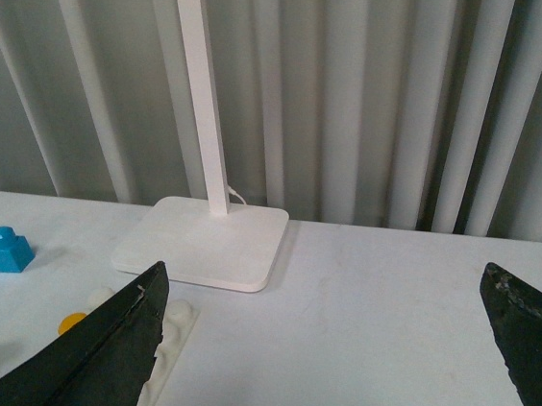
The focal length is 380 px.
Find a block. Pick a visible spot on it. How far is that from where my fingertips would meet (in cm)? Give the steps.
Where the fingertips would meet: pixel (315, 271), depth ≈ 10.0 cm
Block: pixel (4, 252), depth ≈ 46.4 cm
Forward = object depth − fingertip depth = 46.4 − 10.0 = 36.4 cm
Right of the fingertips ≈ -35.2 cm
Down from the fingertips ≈ 6.0 cm
Total distance = √(forward² + right² + down²) = √(36.4² + (-35.2)² + 6.0²) = 51.0 cm
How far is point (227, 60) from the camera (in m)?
0.543
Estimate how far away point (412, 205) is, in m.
0.582
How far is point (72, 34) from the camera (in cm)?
53.4
